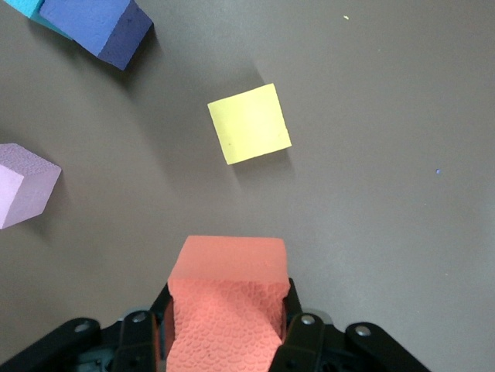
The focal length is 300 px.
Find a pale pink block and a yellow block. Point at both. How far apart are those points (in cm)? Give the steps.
Pale pink block: at (229, 286), depth ≈ 13.2 cm
Yellow block: at (248, 118), depth ≈ 27.4 cm
Offset in the image plane ≈ 10.8 cm
Depth offset = 27.4 - 13.2 = 14.2 cm
Straight-line distance = √(offset in the image plane² + depth offset²) = √(10.8² + 14.2²) = 17.8 cm
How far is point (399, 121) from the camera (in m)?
0.33
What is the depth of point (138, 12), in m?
0.28
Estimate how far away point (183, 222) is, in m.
0.35
